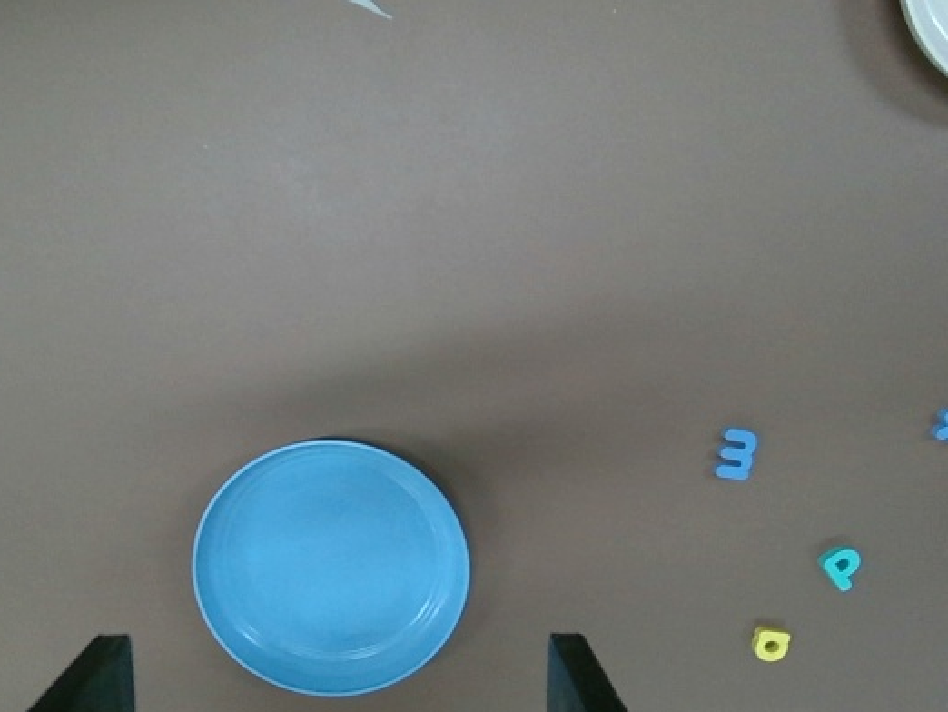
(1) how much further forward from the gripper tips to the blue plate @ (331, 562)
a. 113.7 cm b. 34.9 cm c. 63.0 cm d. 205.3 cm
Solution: b
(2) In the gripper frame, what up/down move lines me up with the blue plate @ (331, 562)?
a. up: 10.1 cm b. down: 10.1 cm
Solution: b
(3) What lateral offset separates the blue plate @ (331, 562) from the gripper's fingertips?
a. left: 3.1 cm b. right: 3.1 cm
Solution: a
